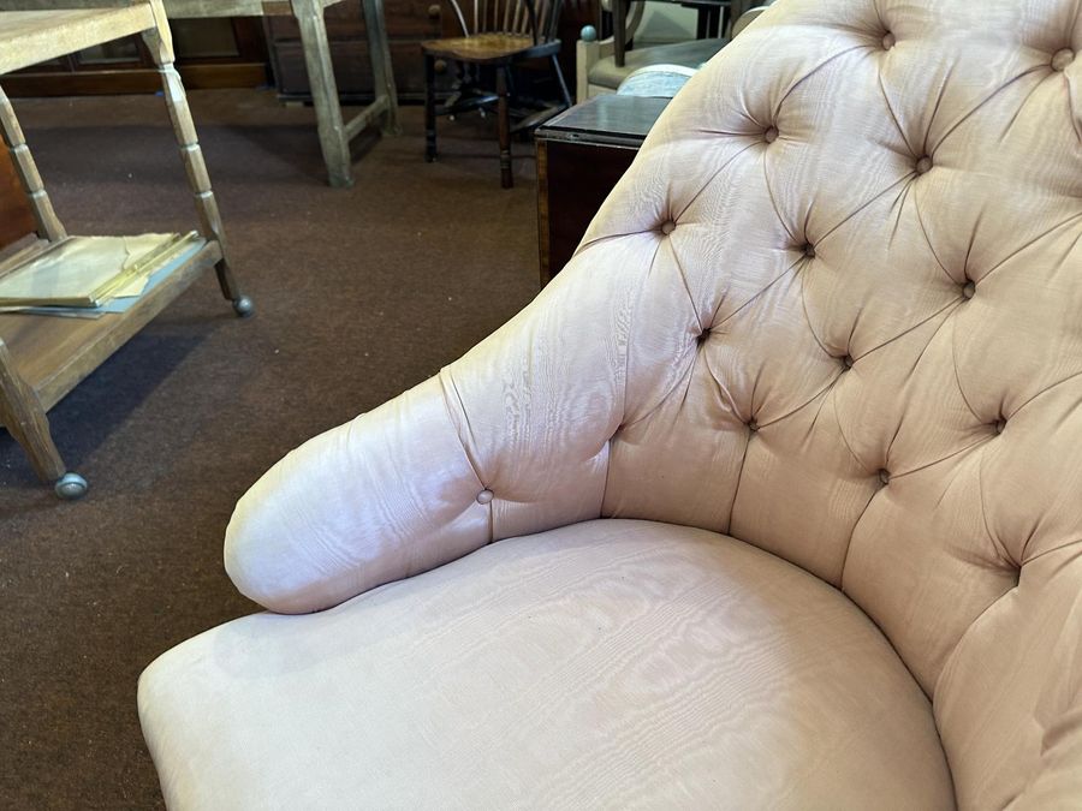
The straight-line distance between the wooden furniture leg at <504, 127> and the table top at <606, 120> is 1.23 m.
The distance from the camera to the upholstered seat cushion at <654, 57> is 2.98 m.
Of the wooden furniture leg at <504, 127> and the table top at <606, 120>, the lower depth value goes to the table top.
